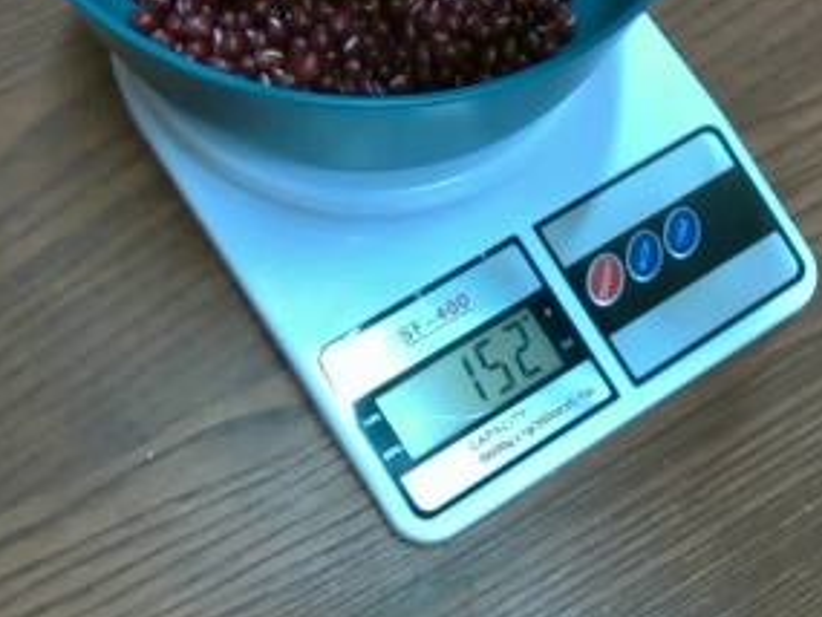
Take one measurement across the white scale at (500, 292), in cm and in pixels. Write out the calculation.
Physical size ≈ 15.0 cm
Edge pixels: (261, 315), (675, 52)
Apparent size = √((675 − 261)² + (315 − 52)²) = 490 px
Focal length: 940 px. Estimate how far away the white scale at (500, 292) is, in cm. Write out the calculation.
Depth = focal length × physical size / apparent size = 940 × 15.0 / 490 = 28.8 cm
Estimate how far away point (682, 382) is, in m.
0.275
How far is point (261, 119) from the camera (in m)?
0.204
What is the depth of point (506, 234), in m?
0.270
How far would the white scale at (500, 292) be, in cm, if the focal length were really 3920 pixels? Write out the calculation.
Depth = focal length × physical size / apparent size = 3920 × 15.0 / 490 = 120.0 cm
